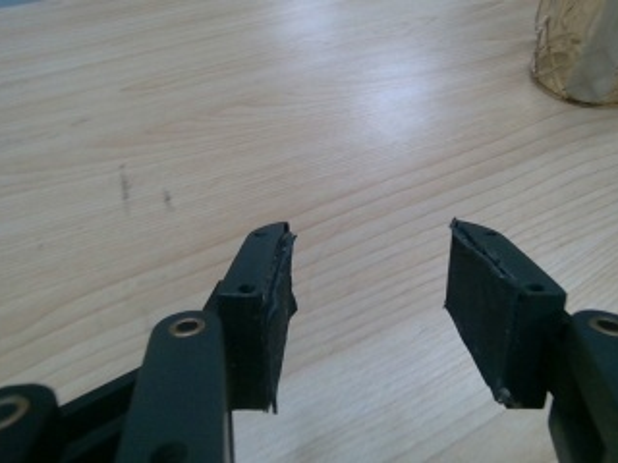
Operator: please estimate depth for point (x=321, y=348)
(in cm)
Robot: I'd say 17.0cm.
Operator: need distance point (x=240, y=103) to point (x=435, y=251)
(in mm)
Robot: About 163mm apart.
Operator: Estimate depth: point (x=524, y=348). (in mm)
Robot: Around 72mm.
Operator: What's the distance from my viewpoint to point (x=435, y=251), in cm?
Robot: Approximately 19.7cm.
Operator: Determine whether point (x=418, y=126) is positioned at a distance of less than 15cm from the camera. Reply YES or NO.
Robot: NO
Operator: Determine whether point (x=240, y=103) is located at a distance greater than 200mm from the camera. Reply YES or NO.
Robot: YES
